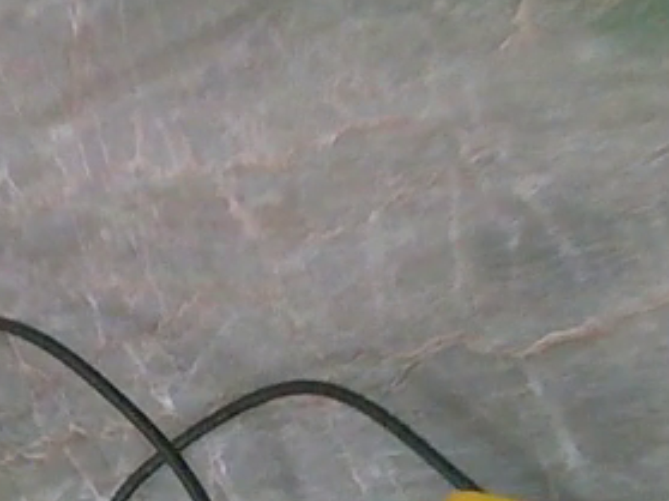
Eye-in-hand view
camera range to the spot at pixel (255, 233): 0.217 meters.
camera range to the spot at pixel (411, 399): 0.211 meters.
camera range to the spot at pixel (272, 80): 0.216 meters.
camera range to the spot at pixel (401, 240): 0.211 meters.
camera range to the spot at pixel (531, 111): 0.205 meters.
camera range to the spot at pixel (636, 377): 0.202 meters.
